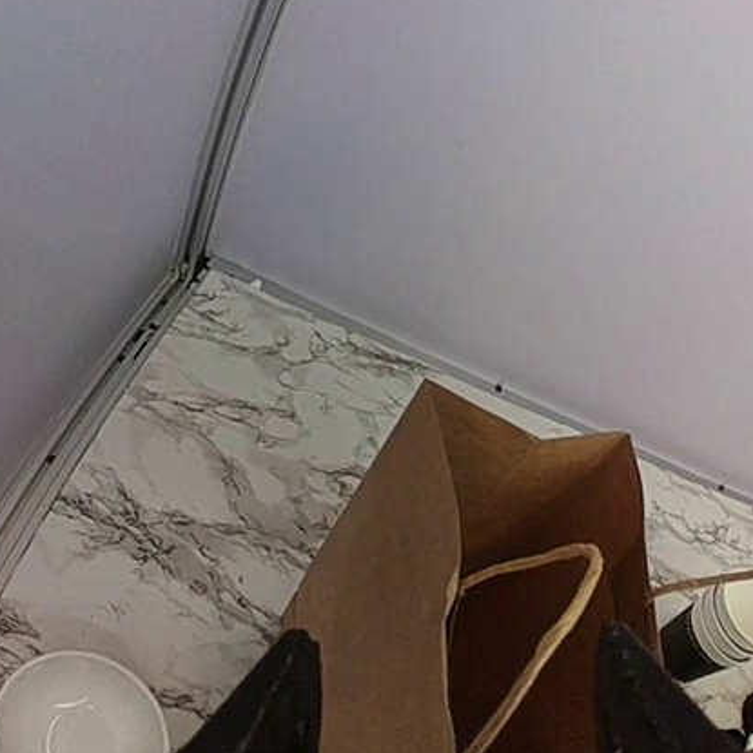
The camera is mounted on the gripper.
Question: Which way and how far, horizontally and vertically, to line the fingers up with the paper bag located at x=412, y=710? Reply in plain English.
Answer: 0.015 m to the left and 0.119 m down, then it's aligned.

